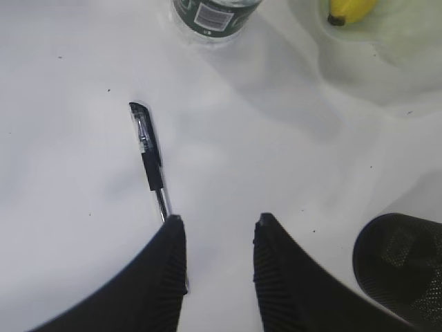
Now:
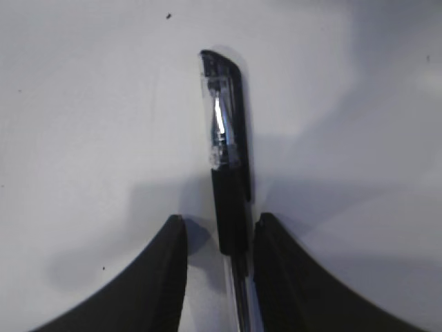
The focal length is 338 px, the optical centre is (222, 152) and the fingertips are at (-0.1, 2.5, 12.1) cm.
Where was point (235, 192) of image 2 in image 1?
[154, 160]
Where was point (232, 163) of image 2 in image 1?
[150, 148]
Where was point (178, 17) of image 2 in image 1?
[112, 90]
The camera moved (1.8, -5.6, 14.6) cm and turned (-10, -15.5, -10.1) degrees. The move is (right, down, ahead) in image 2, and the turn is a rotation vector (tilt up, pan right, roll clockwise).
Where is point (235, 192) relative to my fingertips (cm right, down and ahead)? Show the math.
Same point in image 1: (154, 160)
Lens distortion: small
With the camera's turn undone = (154, 160) rotated by (10, 15.5, 10.1) degrees = (251, 97)
Parallax in y = 97 - 192 = -95 px
Pixels from centre = 97 - 152 = -55 px
Depth = (focal length * move down - pixels from centre * move ahead) / parallax = (338 * (-5.6) - (-55) * 14.6) / (-95) = (-1892.8 - (-803)) / (-95) = -1089.8 / (-95) = 11.5 cm
Right of the camera = (x - centre x) * depth / focal length = (235 - 222) * 11.5 / 338 = 0.4 cm
Down from the camera = (y - centre y) * depth / focal length = (192 - 152) * 11.5 / 338 = 1.4 cm
From the fingertips = (right, down, depth) - fingertips = (0.4, 1.4, 11.5) - (-0.1, 2.5, 12.1) = (0.5, -1.1, -0.6) cm
Would closing now pinch that exact spot? maybe
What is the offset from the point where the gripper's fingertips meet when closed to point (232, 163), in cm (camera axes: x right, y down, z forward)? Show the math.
Same point in image 1: (150, 148)
Lens distortion: small
With the camera's turn undone = (150, 148) rotated by (10, 15.5, 10.1) degrees = (249, 84)
Parallax in y = 84 - 163 = -79 px
Pixels from centre = 84 - 152 = -68 px
Depth = (focal length * move down - pixels from centre * move ahead) / parallax = (338 * (-5.6) - (-68) * 14.6) / (-79) = (-1892.8 - (-992.8)) / (-79) = -900 / (-79) = 11.4 cm
Right of the camera = (x - centre x) * depth / focal length = (232 - 222) * 11.4 / 338 = 0.3 cm
Down from the camera = (y - centre y) * depth / focal length = (163 - 152) * 11.4 / 338 = 0.4 cm
From the fingertips = (right, down, depth) - fingertips = (0.3, 0.4, 11.4) - (-0.1, 2.5, 12.1) = (0.4, -2.1, -0.7) cm
Would closing now pinch that exact spot? no
